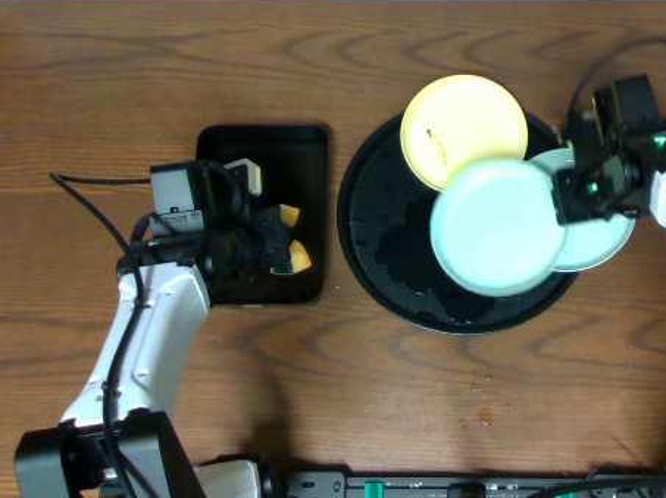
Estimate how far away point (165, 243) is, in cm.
61.0
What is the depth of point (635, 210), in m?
0.794
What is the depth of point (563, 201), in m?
0.771
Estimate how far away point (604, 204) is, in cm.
73.9
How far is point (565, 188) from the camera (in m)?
0.774
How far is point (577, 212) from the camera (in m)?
0.773
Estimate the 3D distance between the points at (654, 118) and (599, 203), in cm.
11.7
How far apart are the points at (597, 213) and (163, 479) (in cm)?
53.4
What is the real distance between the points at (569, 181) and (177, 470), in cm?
52.0
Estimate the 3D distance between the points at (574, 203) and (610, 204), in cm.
5.3
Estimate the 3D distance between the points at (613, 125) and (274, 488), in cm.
52.6
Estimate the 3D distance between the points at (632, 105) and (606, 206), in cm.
12.0
